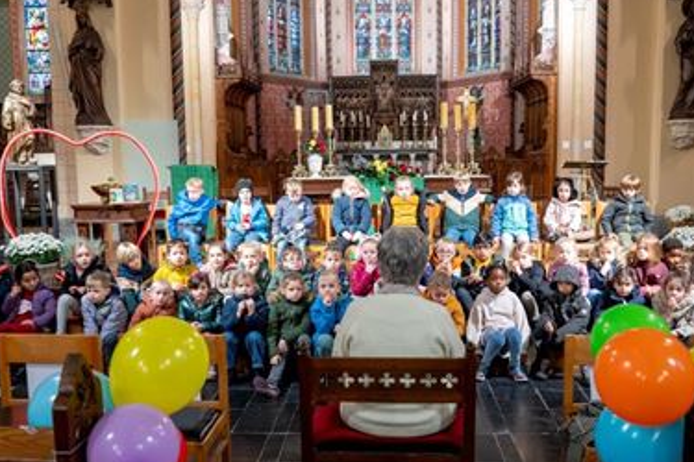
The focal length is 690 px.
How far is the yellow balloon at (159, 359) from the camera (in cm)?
206.8
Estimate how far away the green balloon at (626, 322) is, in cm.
240.8
